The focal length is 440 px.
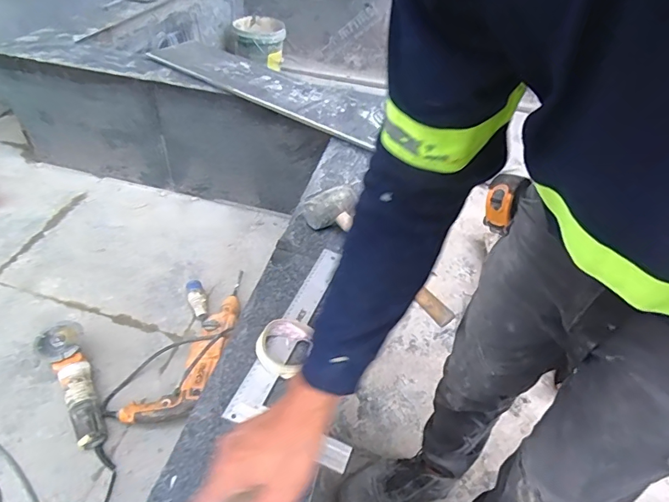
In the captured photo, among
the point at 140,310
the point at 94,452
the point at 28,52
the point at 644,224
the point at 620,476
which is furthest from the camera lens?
the point at 28,52

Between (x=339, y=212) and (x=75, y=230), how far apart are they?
102.4 cm

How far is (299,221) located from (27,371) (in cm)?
78.0

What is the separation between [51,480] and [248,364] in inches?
23.38

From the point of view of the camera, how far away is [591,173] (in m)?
0.249

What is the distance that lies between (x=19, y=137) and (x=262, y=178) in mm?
1198

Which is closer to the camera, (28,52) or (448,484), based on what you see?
(448,484)

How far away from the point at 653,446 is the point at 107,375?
1.032 meters

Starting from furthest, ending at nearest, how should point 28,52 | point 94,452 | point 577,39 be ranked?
1. point 28,52
2. point 94,452
3. point 577,39

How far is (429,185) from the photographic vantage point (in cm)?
37.5

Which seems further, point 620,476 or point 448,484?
point 448,484

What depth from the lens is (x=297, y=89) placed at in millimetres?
1280

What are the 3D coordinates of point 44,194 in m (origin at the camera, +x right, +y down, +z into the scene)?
(-1.061, -0.208, 1.539)

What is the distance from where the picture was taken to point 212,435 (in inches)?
21.49

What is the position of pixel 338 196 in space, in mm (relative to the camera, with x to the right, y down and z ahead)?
(6, -105, 841)

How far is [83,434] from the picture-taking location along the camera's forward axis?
2.885ft

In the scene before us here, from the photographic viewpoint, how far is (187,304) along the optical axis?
121.6 cm

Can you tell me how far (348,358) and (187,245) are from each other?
44.03 inches

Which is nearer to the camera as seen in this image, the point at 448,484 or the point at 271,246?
the point at 448,484

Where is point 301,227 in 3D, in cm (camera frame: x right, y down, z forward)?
(-6.7, -4.6, 85.6)

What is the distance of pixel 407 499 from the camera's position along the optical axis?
3.216 feet

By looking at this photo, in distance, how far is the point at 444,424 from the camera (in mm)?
915

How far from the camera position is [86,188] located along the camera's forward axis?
1575 millimetres
